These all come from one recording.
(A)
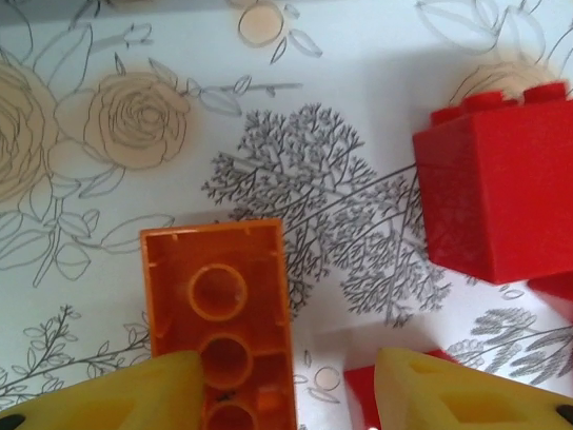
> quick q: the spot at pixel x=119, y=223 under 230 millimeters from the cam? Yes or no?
Yes
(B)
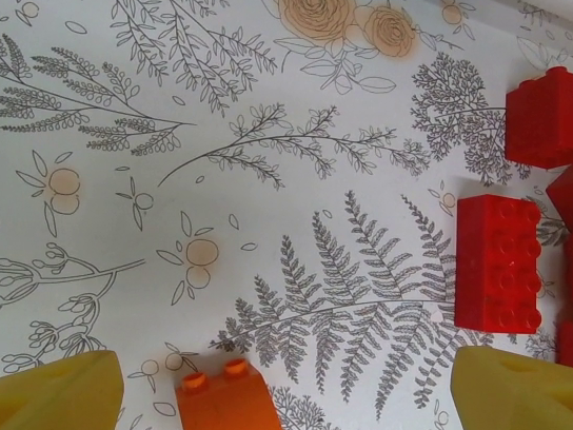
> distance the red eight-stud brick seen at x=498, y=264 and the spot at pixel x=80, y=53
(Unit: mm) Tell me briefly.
Looks like 201 millimeters.
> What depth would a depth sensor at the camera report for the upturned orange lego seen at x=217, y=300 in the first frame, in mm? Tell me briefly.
Close to 96 millimeters.
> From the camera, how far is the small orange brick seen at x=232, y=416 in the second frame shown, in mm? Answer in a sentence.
The depth is 139 millimeters.
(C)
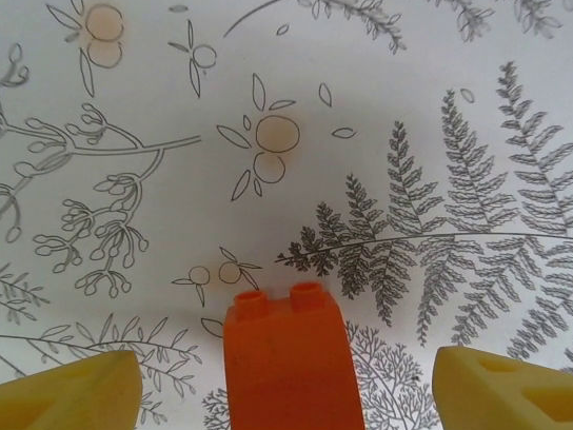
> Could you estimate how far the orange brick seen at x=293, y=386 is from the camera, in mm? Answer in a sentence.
That's 98 millimeters.
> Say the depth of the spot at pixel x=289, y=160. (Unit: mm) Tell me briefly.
Somewhere near 121 millimeters.
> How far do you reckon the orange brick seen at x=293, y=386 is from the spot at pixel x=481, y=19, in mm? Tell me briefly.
Approximately 116 millimeters.
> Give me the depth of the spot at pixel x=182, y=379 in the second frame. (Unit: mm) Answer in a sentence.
That's 150 millimeters.
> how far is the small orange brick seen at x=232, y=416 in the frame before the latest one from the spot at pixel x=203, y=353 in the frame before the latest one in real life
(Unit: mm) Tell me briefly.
Close to 30 millimeters.
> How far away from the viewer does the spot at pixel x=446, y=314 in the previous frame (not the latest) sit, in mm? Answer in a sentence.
It's about 200 millimeters away.
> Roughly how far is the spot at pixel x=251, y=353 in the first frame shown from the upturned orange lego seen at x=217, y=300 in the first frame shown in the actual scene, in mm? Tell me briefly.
14 millimeters
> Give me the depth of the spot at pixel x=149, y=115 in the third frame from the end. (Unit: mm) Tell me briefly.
About 110 millimeters.
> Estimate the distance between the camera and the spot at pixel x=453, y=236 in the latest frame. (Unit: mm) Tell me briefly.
About 126 millimeters.
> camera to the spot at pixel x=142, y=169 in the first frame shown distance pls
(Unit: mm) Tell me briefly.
Approximately 111 millimeters.
